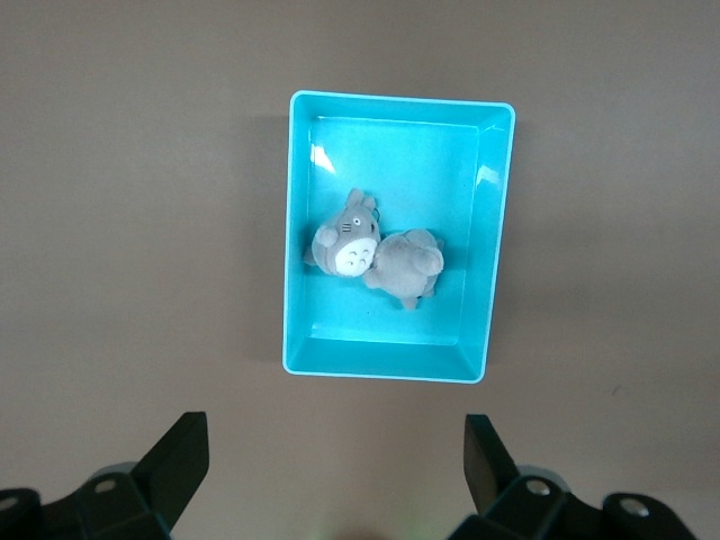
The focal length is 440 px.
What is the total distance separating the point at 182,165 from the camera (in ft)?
1.863

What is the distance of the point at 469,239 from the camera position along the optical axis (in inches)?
23.18

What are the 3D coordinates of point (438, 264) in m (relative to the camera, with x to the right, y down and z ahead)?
(0.084, -0.011, 0.494)

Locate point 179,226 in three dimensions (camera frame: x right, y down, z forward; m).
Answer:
(-0.247, -0.065, 0.583)

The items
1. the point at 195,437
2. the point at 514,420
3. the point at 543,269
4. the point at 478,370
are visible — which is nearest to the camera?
the point at 195,437

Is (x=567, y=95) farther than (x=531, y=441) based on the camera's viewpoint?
No

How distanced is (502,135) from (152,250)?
0.470 metres

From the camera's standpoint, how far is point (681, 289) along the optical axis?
0.608 meters

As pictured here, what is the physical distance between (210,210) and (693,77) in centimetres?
64.9

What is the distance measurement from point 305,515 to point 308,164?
0.526m

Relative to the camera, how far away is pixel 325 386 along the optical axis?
2.066 ft

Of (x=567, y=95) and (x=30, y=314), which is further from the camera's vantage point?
(x=30, y=314)

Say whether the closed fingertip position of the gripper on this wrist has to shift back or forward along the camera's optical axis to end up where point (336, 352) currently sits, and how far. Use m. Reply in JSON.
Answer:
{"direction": "forward", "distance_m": 0.415}

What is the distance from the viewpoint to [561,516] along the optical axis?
0.097 meters

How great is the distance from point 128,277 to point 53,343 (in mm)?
151

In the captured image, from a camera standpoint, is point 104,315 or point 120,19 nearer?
point 120,19

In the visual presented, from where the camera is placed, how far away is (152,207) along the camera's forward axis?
1.895 ft

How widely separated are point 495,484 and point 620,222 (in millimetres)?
584

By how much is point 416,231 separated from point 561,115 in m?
0.246

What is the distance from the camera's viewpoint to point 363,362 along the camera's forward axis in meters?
0.555

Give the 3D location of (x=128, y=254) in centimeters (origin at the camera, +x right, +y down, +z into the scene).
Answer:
(-31.9, -2.7, 58.9)

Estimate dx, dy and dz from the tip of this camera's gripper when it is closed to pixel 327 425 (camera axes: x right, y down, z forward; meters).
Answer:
(-0.042, 0.160, 0.477)

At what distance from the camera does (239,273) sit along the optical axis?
1.957ft

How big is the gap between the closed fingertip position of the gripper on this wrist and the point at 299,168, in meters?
0.406

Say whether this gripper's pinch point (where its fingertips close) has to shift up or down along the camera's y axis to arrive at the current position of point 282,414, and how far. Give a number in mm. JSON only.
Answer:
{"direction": "down", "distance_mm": 142}

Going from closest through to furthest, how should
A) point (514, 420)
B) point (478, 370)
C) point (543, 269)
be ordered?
point (478, 370) < point (543, 269) < point (514, 420)

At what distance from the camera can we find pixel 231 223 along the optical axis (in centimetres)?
58.3
